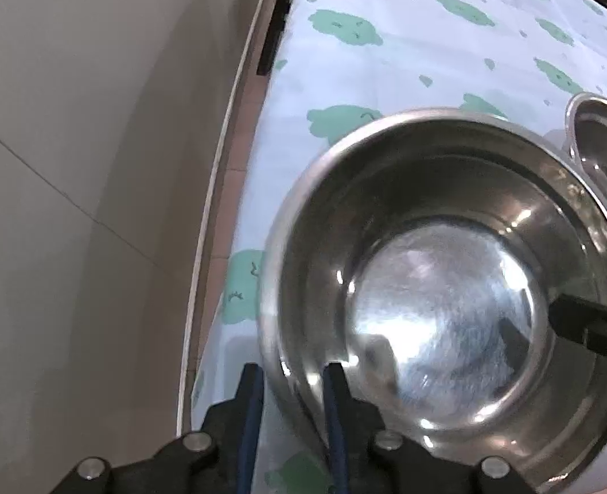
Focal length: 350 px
Give me the depth of the pale wall at pixel [14, 123].
23.9 cm
Estimate, in the real 3D scene, the distance from the pale wall at pixel [14, 123] to the clothed table at pixel [416, 7].
41.5 cm
How long would a straight line from point [543, 100] to the large steel bowl at pixel [444, 306] be?
25.4 cm
